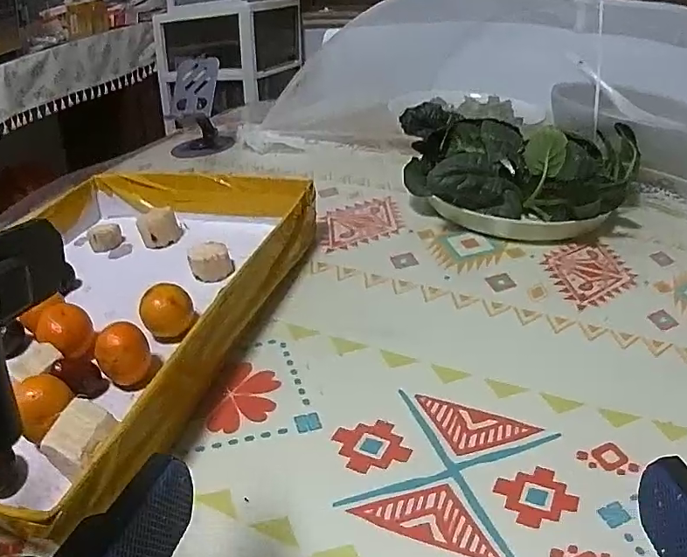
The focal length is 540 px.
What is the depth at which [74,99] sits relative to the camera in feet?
4.430

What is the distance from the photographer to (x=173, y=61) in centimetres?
157.4

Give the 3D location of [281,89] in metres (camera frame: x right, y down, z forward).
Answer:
(-0.203, -0.583, 1.586)

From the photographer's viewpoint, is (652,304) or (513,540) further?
(652,304)

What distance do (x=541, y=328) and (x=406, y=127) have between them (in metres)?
0.232

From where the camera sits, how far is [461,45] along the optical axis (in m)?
0.574

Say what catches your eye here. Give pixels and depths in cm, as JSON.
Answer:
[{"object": "tray", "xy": [258, 268], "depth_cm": 31.1}]

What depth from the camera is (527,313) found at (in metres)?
0.312

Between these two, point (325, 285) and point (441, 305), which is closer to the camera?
point (441, 305)

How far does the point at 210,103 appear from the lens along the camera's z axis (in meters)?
0.589

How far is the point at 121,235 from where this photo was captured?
16.51 inches

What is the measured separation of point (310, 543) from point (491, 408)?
0.111 metres

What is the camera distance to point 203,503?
212 mm

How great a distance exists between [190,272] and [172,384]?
0.153 meters

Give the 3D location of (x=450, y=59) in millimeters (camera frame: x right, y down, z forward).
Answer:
(118, -256, 580)

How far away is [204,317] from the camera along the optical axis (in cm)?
25.7

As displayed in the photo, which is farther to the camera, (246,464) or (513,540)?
(246,464)

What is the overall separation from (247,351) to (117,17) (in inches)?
62.32
